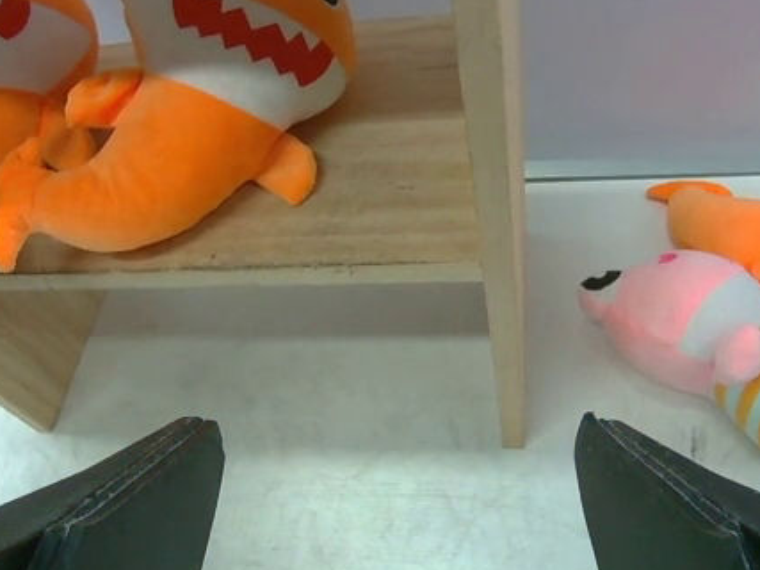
If this photo were mirrored horizontally, which would appear on the left, the orange fish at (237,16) or the striped doll?
the striped doll
Keeping the orange fish visible while masking the striped doll, from which side of the image should a card slide in: left or right?
right
Plotting raw top-origin pixel (x, y) centers on a standard y-up chart, which point sits nearer the chart's bottom, the striped doll or the orange fish?
the orange fish
